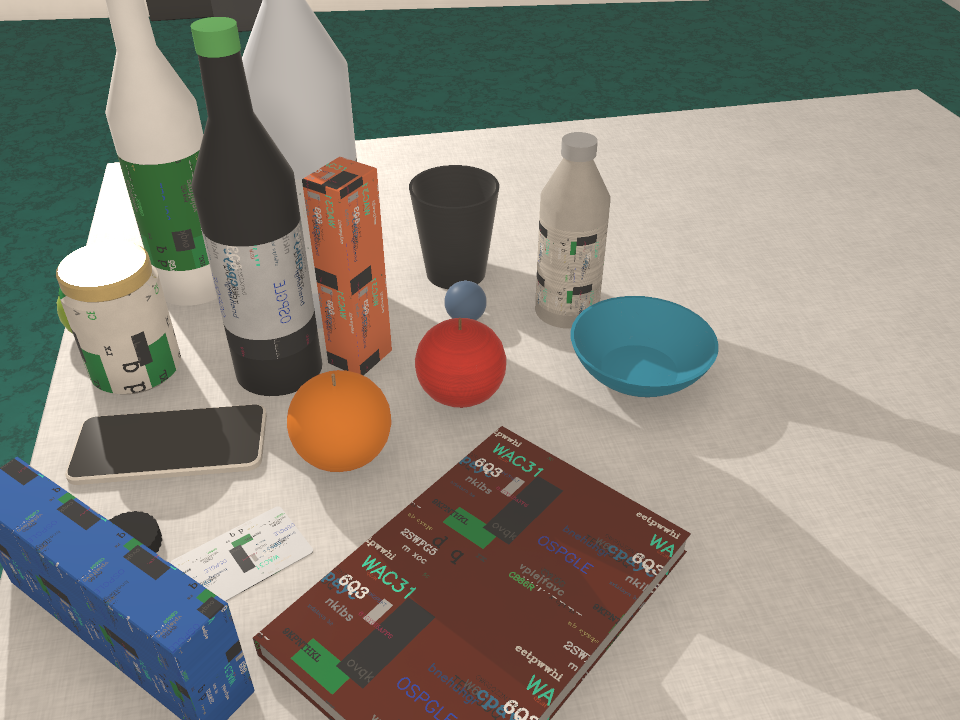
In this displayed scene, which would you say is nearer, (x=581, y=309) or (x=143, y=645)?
(x=143, y=645)

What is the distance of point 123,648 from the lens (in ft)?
1.688

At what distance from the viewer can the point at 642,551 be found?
0.598m

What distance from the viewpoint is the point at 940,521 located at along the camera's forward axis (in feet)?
2.113

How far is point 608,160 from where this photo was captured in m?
1.089

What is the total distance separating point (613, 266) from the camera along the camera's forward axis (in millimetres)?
905

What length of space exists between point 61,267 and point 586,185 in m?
0.433

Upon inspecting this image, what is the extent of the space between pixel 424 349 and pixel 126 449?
247 millimetres

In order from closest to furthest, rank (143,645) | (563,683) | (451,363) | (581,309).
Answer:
(143,645), (563,683), (451,363), (581,309)

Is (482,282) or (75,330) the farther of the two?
(482,282)

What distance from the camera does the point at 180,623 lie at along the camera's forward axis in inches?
18.56

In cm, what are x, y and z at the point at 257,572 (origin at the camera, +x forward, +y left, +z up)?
(60.8, 15.4, -14.7)

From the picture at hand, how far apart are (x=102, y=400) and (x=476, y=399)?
321 mm

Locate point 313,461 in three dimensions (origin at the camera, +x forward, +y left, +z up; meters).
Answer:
(0.653, 0.124, -0.075)

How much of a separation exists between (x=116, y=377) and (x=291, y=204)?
220mm

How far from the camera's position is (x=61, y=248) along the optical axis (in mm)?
2225

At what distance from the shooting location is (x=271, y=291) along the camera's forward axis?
2.249 ft
